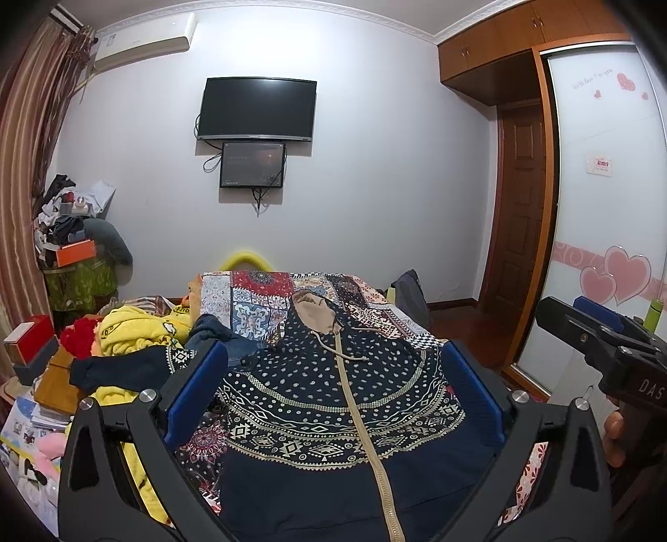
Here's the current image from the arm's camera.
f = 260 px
**Question:** Check whether the distance from the camera to point (342, 191) exceeds 3 meters. Format: JSON
**Answer:** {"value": false}

**Question:** I need the depth offset of point (452, 311) relative to point (369, 247), please. Report lengths in m. Format: JSON
**Answer:** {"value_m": 0.33}

**Question:** Where along the depth axis is point (289, 178), counting from the camera? Report lengths in m. Format: JSON
**Answer:** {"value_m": 1.54}

